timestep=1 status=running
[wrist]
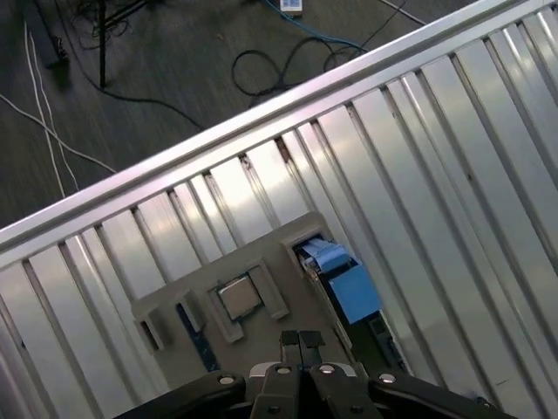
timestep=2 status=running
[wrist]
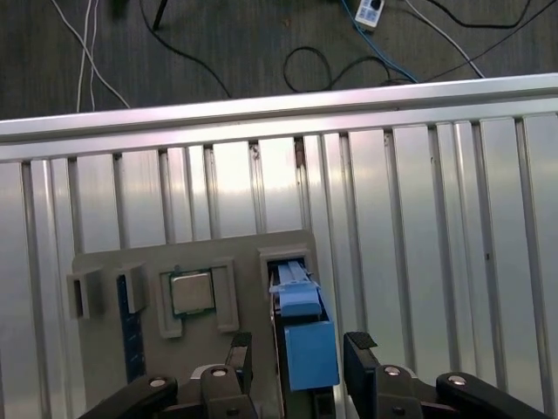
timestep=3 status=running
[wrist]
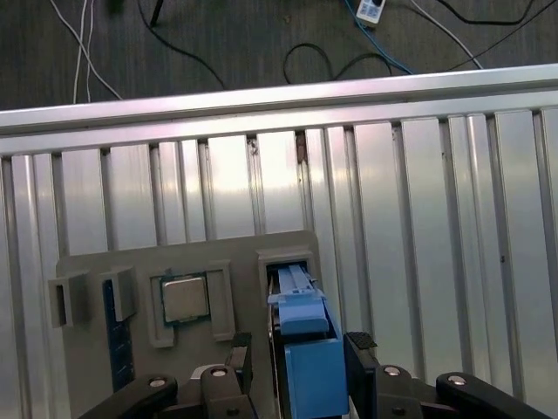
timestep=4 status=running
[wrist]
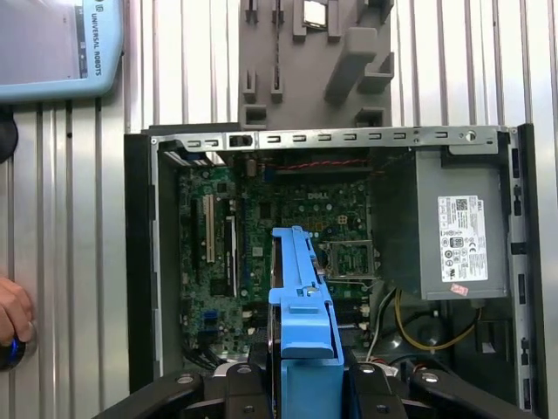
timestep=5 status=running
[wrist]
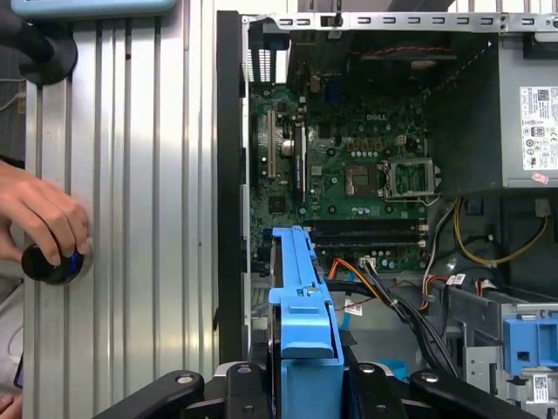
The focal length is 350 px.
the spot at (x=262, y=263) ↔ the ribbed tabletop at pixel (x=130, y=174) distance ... 218 mm
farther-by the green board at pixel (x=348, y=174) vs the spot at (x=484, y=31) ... 145 mm
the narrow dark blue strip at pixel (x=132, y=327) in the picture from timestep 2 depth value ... 277 mm
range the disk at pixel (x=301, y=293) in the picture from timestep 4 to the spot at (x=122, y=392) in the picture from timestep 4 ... 424 mm
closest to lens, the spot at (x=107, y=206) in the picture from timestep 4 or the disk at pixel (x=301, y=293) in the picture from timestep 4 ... The disk at pixel (x=301, y=293) in the picture from timestep 4
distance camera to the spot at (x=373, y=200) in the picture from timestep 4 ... 445 mm
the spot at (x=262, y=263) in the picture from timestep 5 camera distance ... 416 mm
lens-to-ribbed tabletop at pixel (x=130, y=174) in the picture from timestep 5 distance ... 467 mm
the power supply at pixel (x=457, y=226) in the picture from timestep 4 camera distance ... 312 mm
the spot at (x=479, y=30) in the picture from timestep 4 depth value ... 486 mm
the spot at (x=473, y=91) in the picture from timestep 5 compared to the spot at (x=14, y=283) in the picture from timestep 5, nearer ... The spot at (x=473, y=91) in the picture from timestep 5
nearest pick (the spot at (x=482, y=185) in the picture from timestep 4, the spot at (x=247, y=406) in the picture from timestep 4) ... The spot at (x=247, y=406) in the picture from timestep 4
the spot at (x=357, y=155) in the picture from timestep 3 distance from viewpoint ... 285 mm
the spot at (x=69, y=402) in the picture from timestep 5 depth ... 455 mm
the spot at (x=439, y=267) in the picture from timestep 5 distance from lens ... 453 mm
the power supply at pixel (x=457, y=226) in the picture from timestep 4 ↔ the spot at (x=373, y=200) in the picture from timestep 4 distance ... 141 mm
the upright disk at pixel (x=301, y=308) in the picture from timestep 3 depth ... 135 mm
